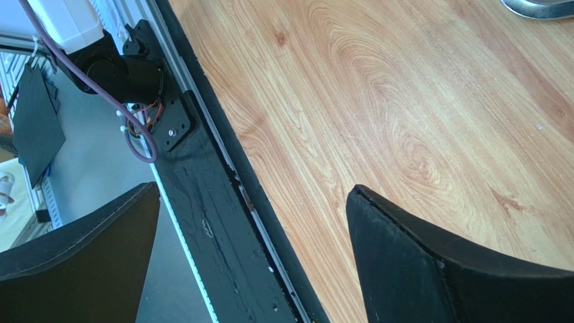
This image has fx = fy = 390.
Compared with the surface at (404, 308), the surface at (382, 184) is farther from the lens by 26.7 cm.
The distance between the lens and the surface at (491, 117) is 30.9 cm.
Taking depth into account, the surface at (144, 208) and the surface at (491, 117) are 27.7 cm apart.
